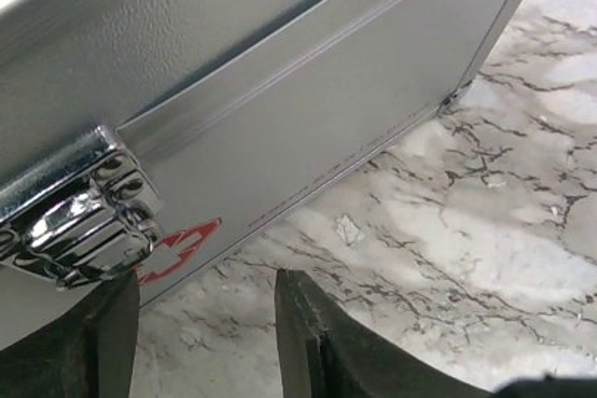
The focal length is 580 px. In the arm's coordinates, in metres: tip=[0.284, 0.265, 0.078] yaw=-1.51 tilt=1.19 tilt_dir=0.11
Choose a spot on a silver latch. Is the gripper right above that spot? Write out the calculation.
Silver latch: pixel (74, 224)
Where the gripper would land: (233, 312)
Error right in the image ≈ -0.012 m
Error up in the image ≈ -0.001 m
Image right, in the arm's axes = (cos(yaw), sin(yaw)) = (cos(-1.51), sin(-1.51)) = (0.061, -0.998)
Image up, in the arm's axes = (-sin(yaw), cos(yaw)) = (0.998, 0.061)
Move = error right · image right + error up · image up = -0.012 · (0.061, -0.998) + (-0.001) · (0.998, 0.061) = (-0.002, 0.012) m
Goal = tip + move = (0.284, 0.265) + (-0.002, 0.012) = (0.282, 0.277) m
Length of the move = √((-0.002)² + 0.012²) = 0.012 m
Lined up (within 0.02 m)? 0.012 < 0.02, so yes
